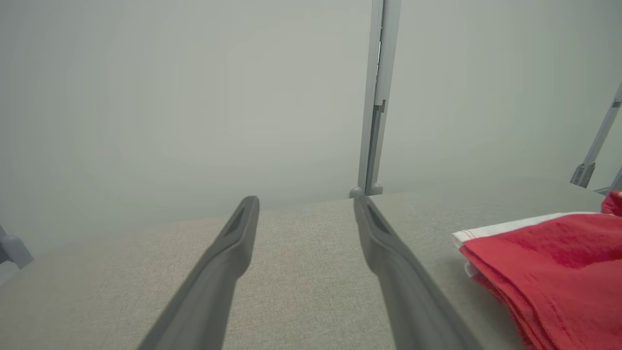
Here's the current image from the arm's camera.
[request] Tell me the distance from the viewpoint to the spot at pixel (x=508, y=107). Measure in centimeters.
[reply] 77cm
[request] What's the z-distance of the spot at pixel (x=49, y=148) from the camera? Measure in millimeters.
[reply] 515mm
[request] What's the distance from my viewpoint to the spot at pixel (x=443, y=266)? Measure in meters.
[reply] 0.28m
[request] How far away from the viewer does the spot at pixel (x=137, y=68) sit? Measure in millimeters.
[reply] 503mm
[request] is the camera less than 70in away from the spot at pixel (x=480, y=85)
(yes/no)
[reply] Yes
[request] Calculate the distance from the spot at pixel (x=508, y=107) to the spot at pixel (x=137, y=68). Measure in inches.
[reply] 42in
